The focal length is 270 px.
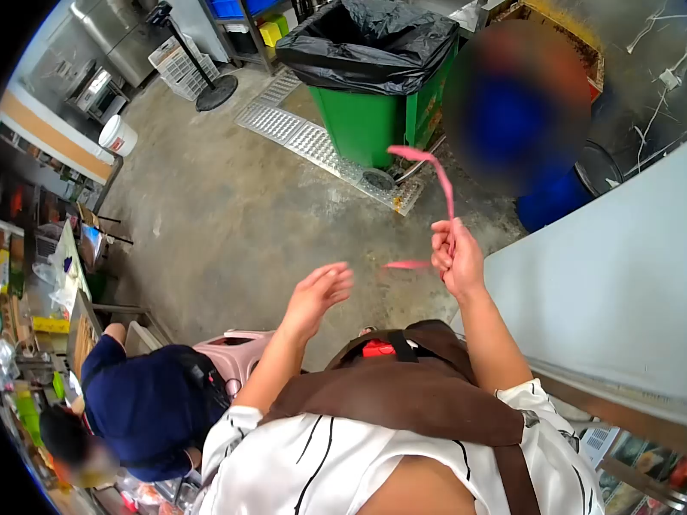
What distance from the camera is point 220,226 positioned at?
1523 mm

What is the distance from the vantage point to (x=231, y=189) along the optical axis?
1.557m

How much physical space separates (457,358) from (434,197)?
1.166 meters

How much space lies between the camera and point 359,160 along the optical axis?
4.760 feet

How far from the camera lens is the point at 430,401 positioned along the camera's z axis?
0.216 m

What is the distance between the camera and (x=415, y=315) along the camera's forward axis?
4.431 ft

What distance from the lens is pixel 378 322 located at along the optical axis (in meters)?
1.335

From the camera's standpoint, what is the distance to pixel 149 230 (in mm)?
1621

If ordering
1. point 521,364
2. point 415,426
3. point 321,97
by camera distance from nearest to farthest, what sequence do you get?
point 415,426, point 521,364, point 321,97

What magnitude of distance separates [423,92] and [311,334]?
102.2 cm

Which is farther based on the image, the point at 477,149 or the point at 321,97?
the point at 477,149

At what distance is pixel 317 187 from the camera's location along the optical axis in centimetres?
151.6

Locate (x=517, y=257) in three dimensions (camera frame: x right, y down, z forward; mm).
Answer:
(623, -1, 809)

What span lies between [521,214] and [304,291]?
1.487m

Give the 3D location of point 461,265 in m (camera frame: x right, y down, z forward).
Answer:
(0.173, 0.012, 0.365)

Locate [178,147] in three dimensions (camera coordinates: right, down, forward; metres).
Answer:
(-1.401, -0.904, 1.760)

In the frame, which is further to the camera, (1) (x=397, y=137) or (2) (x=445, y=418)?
(1) (x=397, y=137)

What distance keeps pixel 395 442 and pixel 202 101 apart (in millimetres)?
2593

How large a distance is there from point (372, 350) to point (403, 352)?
100 mm

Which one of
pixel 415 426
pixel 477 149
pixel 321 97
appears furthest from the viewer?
pixel 477 149

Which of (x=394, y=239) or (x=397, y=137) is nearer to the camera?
(x=397, y=137)

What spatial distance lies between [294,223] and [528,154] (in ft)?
4.514

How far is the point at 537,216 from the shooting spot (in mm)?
1247
